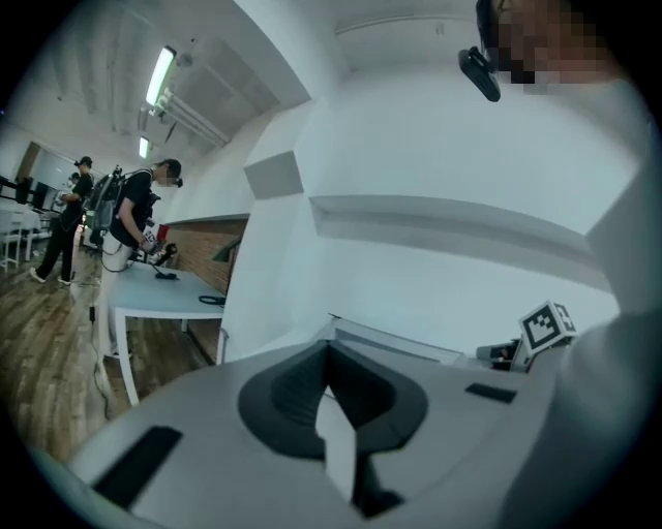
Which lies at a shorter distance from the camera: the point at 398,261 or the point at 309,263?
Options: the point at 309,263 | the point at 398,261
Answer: the point at 398,261
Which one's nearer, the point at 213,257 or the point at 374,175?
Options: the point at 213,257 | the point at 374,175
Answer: the point at 374,175
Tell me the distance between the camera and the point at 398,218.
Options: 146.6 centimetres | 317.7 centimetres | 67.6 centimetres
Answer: 67.6 centimetres
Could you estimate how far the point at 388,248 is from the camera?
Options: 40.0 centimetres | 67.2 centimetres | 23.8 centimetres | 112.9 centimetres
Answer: 67.2 centimetres
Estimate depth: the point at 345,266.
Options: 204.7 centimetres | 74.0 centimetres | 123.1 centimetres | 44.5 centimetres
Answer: 74.0 centimetres
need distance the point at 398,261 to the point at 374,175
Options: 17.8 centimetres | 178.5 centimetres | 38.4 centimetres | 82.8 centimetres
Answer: 38.4 centimetres
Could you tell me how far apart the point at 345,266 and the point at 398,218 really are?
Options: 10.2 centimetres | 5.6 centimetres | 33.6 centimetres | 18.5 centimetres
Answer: 33.6 centimetres
